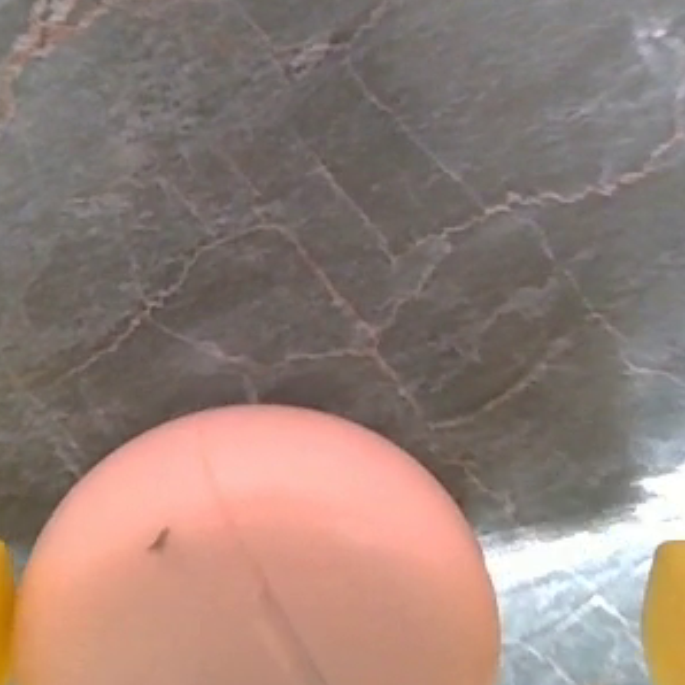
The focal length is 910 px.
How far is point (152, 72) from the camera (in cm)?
9.2
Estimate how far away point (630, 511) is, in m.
0.107
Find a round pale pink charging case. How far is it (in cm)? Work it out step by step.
Location: (258, 614)
Opposite edges: (19, 602), (495, 602)
Span in pixels = 495 − 19 = 476 px
Real span ≈ 4.6 cm
Distance = focal length × real span / span in pixels = 910 × 4.6 / 476 = 8.8 cm
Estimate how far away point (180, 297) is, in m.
0.097
